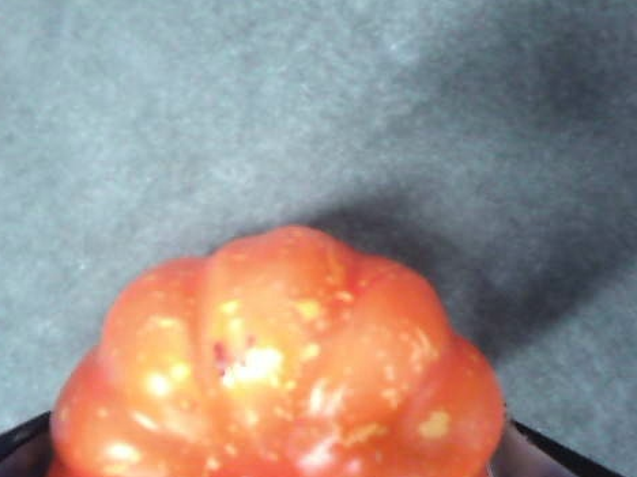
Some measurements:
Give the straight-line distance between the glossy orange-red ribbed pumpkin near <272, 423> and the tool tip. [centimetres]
4.5
